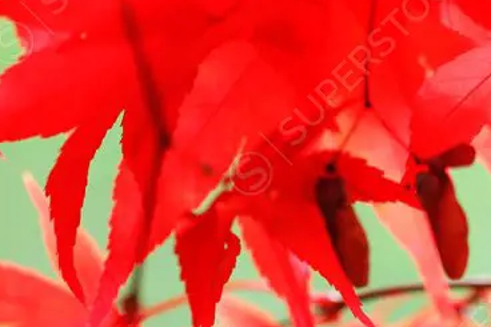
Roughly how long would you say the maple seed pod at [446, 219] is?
17 millimeters.
